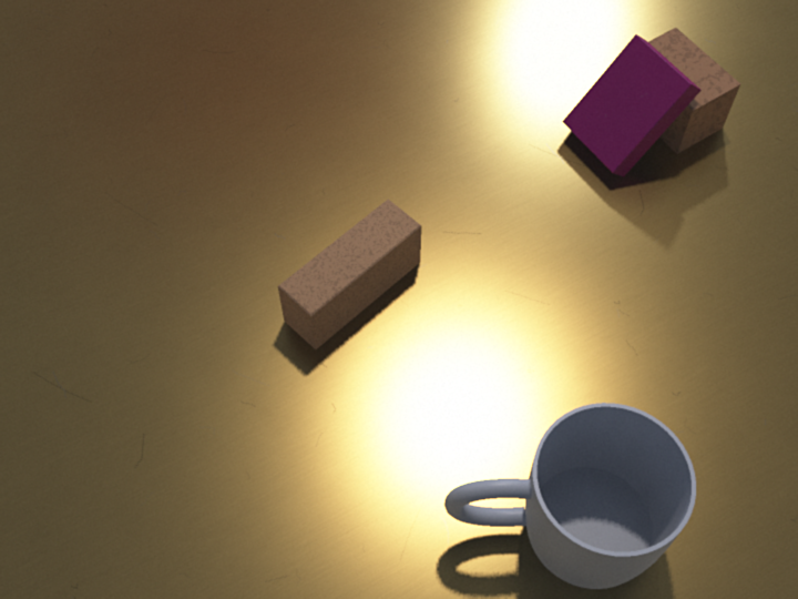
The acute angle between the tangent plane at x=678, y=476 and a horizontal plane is 89°.
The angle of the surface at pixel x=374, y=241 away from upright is 90°.
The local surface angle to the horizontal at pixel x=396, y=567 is 0°.
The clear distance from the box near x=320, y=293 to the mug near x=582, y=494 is 12.8 centimeters.
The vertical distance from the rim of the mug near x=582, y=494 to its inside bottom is 6.7 centimeters.
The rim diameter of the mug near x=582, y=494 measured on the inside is 7.3 centimeters.
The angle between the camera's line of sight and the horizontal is 58°.
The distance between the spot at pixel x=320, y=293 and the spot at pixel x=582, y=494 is 18.1 centimeters.
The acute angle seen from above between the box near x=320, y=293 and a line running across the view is 45°.
